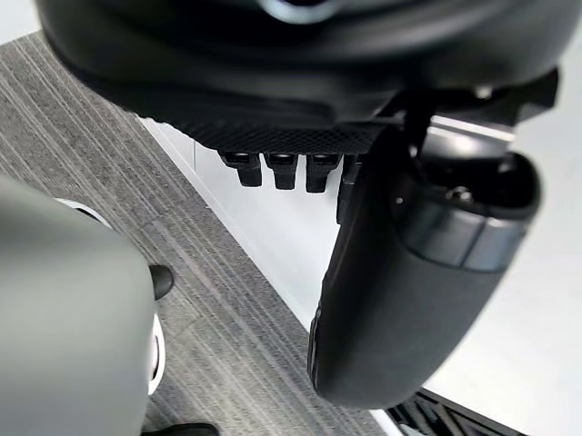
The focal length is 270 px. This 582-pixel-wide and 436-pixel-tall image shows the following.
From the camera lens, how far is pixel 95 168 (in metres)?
0.54

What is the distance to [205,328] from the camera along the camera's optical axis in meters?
0.57

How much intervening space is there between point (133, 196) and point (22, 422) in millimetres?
516

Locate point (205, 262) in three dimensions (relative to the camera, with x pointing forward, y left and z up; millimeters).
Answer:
(582, 209, -65)

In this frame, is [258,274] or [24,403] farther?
[258,274]

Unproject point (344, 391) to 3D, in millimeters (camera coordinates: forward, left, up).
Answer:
(74, -11, -43)

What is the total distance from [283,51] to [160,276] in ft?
1.93

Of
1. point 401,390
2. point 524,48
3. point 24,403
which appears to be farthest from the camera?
point 24,403

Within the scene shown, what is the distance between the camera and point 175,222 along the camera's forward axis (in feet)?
1.88

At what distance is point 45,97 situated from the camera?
521mm

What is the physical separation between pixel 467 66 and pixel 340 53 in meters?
0.02

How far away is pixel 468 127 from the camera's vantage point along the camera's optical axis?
0.04 m

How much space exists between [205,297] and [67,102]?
0.47 m

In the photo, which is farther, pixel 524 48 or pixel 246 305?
pixel 246 305

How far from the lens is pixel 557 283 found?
11.7 centimetres

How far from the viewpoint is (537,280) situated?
0.12 meters

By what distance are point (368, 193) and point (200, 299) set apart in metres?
0.59

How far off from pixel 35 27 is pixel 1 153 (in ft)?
0.86

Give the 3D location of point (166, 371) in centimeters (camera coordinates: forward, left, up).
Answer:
(53.6, 26.9, -27.5)

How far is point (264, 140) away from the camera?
0.08m

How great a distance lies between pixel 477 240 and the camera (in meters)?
0.04

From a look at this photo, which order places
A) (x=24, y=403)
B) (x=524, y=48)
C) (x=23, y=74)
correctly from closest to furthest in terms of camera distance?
(x=524, y=48), (x=24, y=403), (x=23, y=74)

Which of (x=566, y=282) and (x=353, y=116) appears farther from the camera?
(x=566, y=282)
